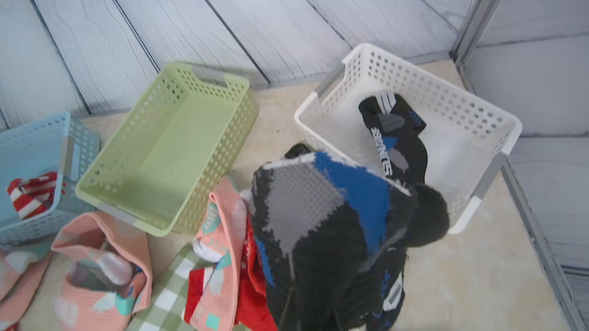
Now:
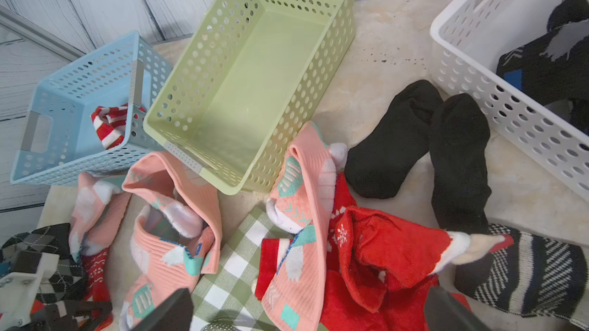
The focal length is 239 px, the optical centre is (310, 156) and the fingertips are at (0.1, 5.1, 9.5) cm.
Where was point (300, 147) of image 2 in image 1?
[216, 193]
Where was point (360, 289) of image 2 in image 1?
[261, 283]
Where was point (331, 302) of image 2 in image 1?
[243, 300]
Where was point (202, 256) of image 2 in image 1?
[134, 296]
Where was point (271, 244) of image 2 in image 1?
[198, 274]
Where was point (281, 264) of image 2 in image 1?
[206, 287]
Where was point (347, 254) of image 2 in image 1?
[250, 259]
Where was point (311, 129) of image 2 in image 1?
[226, 181]
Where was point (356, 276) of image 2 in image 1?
[259, 275]
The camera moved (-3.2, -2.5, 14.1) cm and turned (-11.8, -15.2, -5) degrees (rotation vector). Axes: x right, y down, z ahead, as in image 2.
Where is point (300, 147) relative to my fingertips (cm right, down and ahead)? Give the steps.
In image 1: (216, 193)
Lens distortion: small
Corrected for the turn = (216, 193) rotated by (11.8, 15.2, 5) degrees = (284, 137)
Disparity in x = 284 - 300 = -16 px
Pixels from centre = 284 - 310 = -26 px
Depth = (focal length * move right - pixels from centre * move ahead) / disparity = (239 * (-3.2) - (-26) * 14.1) / (-16) = (-764.8 - (-366.6)) / (-16) = -398.2 / (-16) = 24.9 cm
Right of the camera = (x - centre x) * depth / focal length = (300 - 310) * 24.9 / 239 = -1.0 cm
Down from the camera = (y - centre y) * depth / focal length = (147 - 156) * 24.9 / 239 = -0.9 cm
From the fingertips = (right, down, depth) - fingertips = (-1.0, -0.9, 24.9) - (0.1, 5.1, 9.5) = (-1.1, -6.0, 15.4) cm
Between the fingers? no
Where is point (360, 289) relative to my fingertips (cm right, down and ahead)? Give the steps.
In image 1: (261, 283)
Lens distortion: small
Corrected for the turn = (261, 283) rotated by (11.8, 15.2, 5) degrees = (319, 222)
Disparity in y = 222 - 289 = -67 px
Pixels from centre = 222 - 156 = 66 px
Depth = (focal length * move down - pixels from centre * move ahead) / disparity = (239 * (-2.5) - 66 * 14.1) / (-67) = (-597.5 - 930.6) / (-67) = -1528.1 / (-67) = 22.8 cm
Right of the camera ~ 4.7 cm
Down from the camera ~ 11.8 cm
From the fingertips = (right, down, depth) - fingertips = (4.7, 11.8, 22.8) - (0.1, 5.1, 9.5) = (4.6, 6.7, 13.3) cm
Between the fingers? no
